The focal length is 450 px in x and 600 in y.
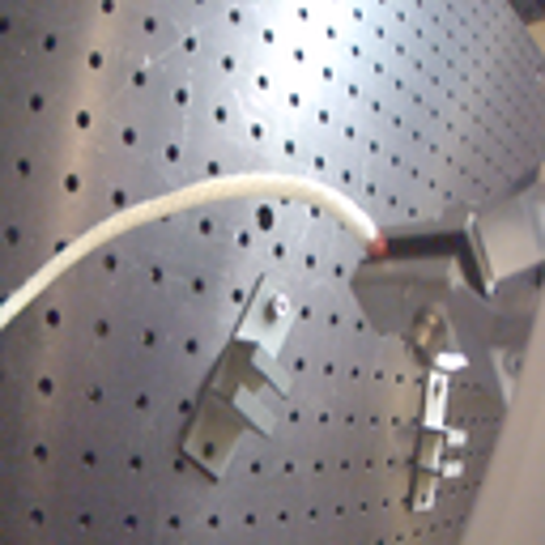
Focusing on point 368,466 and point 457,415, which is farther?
point 457,415

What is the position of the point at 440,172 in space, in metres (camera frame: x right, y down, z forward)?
(0.145, -0.069, 0.374)

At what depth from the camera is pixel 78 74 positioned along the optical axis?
203mm

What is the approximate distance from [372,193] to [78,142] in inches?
8.23

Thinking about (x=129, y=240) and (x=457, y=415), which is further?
(x=457, y=415)

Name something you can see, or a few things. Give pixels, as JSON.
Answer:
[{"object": "cable", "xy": [189, 197]}]

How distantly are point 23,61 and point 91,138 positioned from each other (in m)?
0.047

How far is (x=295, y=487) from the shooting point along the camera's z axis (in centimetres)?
27.9

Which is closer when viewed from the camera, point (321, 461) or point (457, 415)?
point (321, 461)

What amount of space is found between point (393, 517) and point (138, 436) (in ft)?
0.723

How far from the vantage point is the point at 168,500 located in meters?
0.229

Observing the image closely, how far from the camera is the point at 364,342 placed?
0.315 meters

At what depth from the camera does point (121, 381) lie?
0.216 metres

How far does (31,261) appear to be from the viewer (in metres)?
0.191

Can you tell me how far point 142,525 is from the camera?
0.220 metres

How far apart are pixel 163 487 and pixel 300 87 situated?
0.666 feet

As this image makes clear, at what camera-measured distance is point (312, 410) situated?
0.287 metres

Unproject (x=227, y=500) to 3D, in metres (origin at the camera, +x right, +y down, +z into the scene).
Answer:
(-0.029, 0.099, 0.250)
